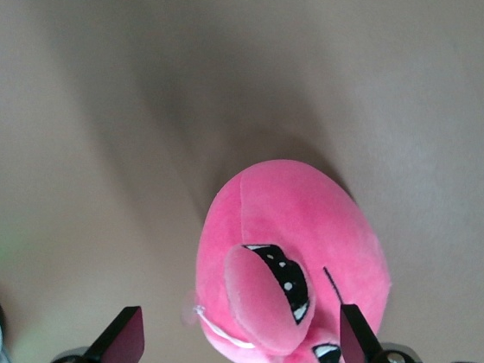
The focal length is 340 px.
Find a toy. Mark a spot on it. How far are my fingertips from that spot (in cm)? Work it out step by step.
Where the fingertips would meet: pixel (241, 310), depth ~ 16.4 cm
Toy: pixel (289, 250), depth ~ 21.3 cm
Ahead = object depth - fingertip depth = 21.3 - 16.4 = 4.9 cm
Right of the fingertips ~ 2.7 cm
Down from the fingertips ~ -2.1 cm
Straight-line distance = sqrt(ahead**2 + right**2 + down**2) = sqrt(4.9**2 + 2.7**2 + (-2.1)**2) = 6.0 cm
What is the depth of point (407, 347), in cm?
34.3
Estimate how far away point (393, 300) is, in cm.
33.7
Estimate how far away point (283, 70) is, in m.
0.32
